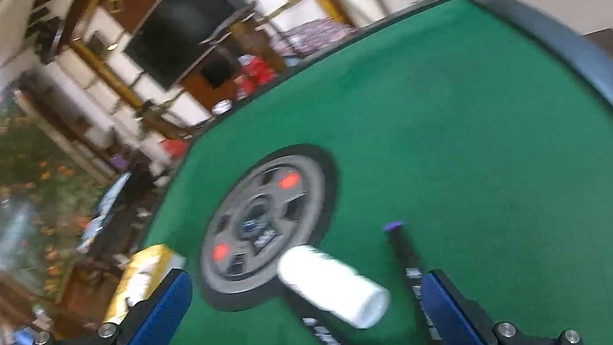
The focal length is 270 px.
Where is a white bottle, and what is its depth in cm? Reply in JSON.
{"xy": [316, 276], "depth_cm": 18.2}
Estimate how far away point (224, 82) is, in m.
2.298
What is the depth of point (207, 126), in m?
0.801
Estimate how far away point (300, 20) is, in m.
1.865
